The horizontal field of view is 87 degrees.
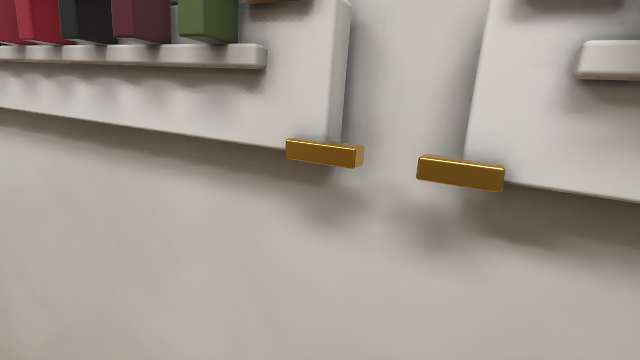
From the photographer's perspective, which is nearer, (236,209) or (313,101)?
(313,101)

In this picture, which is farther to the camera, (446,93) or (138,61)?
(138,61)

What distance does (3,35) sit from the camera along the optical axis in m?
0.472

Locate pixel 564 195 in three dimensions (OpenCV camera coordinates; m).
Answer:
(0.209, 0.013, 0.289)

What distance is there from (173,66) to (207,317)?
370 mm

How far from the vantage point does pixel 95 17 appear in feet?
1.304

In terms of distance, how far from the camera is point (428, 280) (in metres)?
0.356

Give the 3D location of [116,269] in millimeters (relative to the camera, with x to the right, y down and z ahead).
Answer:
(-371, 163, 616)

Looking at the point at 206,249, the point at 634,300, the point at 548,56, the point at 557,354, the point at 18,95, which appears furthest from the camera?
the point at 18,95

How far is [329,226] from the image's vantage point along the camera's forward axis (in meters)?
0.399

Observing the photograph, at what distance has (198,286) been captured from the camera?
1.715ft

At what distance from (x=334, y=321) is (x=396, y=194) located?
18.3 cm

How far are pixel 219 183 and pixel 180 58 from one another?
170 mm

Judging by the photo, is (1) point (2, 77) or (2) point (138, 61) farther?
(1) point (2, 77)

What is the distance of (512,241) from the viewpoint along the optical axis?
1.028 feet

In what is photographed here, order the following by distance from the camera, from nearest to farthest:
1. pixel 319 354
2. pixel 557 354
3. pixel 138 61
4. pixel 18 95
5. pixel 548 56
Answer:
pixel 548 56 < pixel 557 354 < pixel 138 61 < pixel 319 354 < pixel 18 95

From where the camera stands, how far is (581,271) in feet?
0.961

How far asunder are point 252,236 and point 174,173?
15.9cm

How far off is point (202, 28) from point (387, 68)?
17.7cm

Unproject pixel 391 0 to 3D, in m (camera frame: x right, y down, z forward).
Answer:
(0.069, -0.172, 0.324)

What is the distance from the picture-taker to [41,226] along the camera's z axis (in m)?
0.716

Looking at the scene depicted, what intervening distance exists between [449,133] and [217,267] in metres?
0.368

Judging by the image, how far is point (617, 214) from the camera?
10.82 inches
